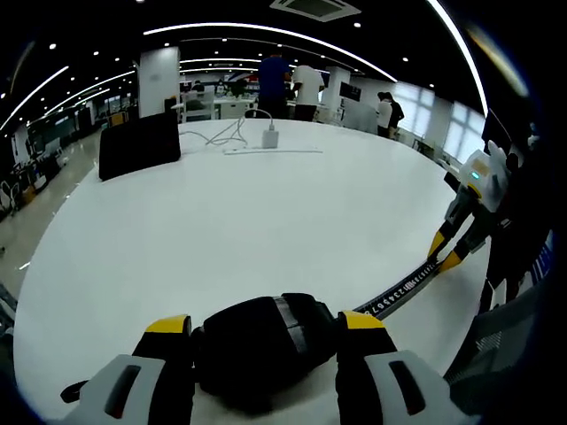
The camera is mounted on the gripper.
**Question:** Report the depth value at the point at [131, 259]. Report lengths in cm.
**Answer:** About 17 centimetres.

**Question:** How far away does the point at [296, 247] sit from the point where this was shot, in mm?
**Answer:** About 222 millimetres.

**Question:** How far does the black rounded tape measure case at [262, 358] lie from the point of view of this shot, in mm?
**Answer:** About 61 millimetres.

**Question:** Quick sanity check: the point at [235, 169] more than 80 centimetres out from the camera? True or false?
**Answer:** False.

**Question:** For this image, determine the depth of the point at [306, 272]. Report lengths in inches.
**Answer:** About 8 inches.

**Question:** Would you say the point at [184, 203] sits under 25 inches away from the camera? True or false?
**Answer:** True.

